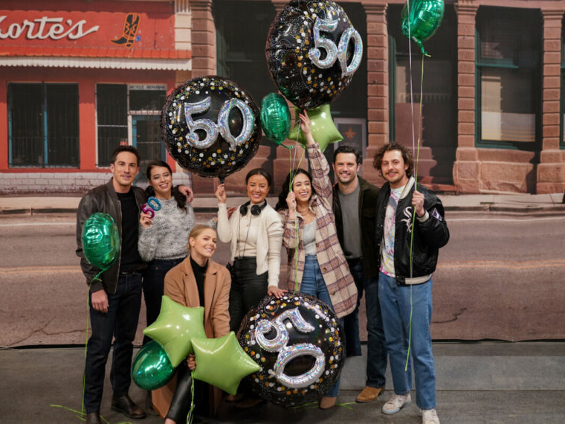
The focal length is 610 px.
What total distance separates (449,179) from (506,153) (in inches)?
20.1

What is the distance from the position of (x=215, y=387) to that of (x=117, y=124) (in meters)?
2.31

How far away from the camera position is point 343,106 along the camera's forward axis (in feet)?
15.5

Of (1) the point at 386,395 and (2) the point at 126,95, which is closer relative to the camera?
(1) the point at 386,395

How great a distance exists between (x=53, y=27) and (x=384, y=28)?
8.18 feet

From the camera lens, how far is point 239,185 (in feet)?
15.4

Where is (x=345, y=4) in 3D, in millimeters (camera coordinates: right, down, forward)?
(477, -1577, 4659)

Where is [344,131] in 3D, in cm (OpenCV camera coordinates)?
(48, -62, 472)

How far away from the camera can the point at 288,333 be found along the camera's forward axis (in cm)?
292

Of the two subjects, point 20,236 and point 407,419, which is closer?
point 407,419

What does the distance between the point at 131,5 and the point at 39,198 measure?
1614 millimetres

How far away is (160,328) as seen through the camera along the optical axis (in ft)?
9.48

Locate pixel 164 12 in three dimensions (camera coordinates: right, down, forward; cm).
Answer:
(-88, -150, 461)

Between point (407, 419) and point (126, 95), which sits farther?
point (126, 95)

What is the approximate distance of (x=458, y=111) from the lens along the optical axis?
4.72 metres

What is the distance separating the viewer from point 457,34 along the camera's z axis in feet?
15.4

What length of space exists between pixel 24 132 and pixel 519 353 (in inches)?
155

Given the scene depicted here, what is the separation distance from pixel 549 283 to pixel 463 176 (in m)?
1.03

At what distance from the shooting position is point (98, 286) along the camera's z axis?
10.3ft

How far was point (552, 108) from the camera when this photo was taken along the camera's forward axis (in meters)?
4.73

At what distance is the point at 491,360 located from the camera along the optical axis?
402 centimetres
